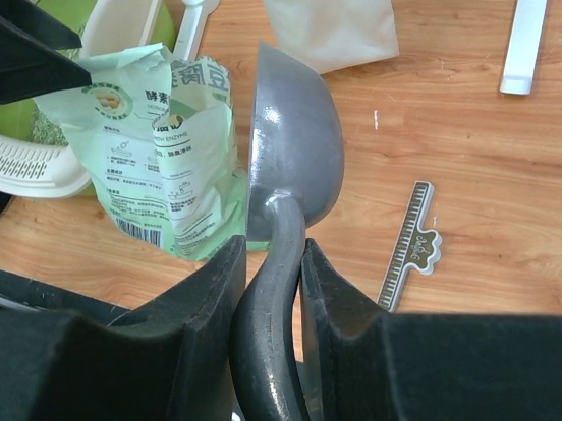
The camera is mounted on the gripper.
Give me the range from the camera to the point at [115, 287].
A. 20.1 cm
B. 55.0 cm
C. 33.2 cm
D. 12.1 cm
B. 55.0 cm
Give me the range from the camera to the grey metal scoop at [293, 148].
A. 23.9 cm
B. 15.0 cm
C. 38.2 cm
B. 15.0 cm
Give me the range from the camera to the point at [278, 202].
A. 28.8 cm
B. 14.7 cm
B. 14.7 cm
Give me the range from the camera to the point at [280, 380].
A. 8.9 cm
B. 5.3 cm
A. 8.9 cm
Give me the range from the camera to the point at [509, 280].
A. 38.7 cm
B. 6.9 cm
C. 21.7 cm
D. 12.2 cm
A. 38.7 cm
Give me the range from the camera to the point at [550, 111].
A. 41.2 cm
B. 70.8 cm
A. 41.2 cm
